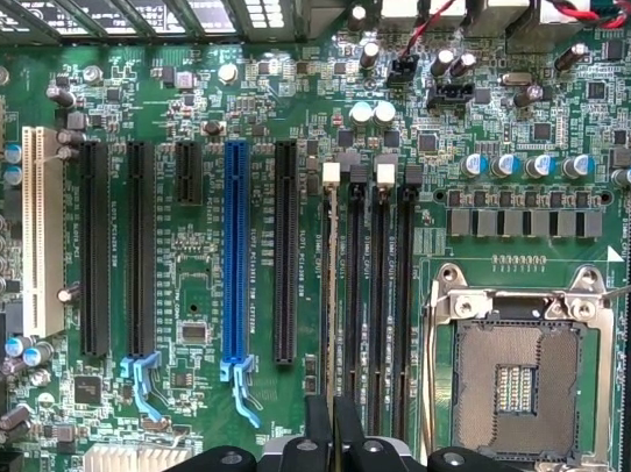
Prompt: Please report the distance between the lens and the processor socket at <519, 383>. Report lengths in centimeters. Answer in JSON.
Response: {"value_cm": 19.3}

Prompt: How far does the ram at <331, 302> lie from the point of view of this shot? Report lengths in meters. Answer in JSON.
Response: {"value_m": 0.192}

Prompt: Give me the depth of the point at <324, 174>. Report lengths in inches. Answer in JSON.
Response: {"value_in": 6.9}

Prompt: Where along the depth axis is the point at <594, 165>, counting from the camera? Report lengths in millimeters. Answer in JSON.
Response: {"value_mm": 186}

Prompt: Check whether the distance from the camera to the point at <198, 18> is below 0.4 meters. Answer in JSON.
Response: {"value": true}

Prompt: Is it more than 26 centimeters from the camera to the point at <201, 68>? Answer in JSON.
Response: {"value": false}

